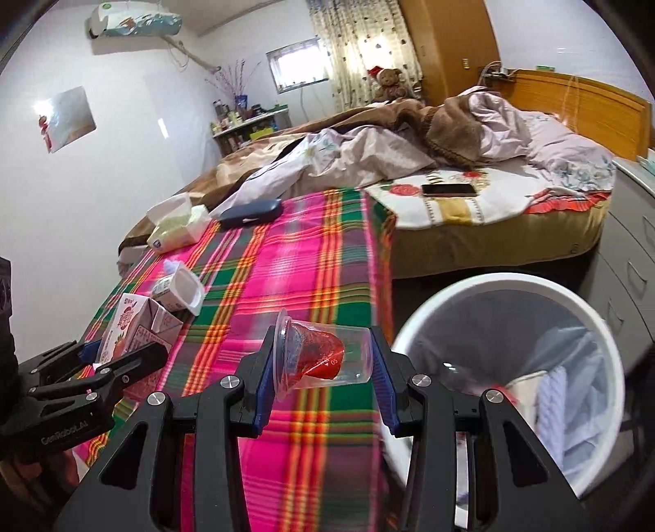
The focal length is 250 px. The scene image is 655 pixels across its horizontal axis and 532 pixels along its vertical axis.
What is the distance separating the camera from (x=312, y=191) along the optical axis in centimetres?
71.1

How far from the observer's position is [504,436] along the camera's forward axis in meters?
0.044

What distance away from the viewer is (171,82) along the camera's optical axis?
148.7 centimetres

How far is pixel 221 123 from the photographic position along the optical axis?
216.6 centimetres

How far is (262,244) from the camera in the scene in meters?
0.400

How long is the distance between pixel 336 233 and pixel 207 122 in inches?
99.67

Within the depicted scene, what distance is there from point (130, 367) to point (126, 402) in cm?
19.9

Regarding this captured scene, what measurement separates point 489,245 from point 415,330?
1.616 ft

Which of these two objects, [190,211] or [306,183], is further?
[306,183]

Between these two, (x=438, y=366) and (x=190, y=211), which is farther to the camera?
(x=190, y=211)

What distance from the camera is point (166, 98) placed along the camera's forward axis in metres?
1.477

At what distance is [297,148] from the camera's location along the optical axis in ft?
2.429

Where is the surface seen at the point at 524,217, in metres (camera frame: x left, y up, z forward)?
(-0.513, 0.135, 0.470)

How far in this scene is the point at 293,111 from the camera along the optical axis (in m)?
2.320

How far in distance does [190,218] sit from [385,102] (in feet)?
7.256

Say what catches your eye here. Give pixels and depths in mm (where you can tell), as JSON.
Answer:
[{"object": "clear plastic cup", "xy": [324, 358]}, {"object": "white trash bin", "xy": [512, 287], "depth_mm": 207}]

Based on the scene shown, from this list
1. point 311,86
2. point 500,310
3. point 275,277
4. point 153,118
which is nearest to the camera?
point 500,310

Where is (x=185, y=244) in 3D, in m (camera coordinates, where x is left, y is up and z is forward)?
(0.292, 0.058, 0.489)
